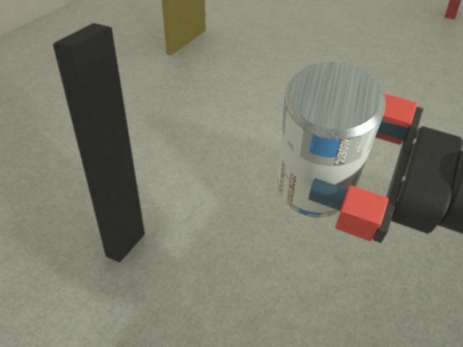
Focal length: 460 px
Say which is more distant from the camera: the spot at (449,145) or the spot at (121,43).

The spot at (121,43)

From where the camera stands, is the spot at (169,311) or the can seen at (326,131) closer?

The can seen at (326,131)

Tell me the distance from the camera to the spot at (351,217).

31.1 cm

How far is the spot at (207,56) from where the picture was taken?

251.8 cm

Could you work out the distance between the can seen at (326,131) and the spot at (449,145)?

10.1 cm

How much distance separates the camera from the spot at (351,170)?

32.7 cm

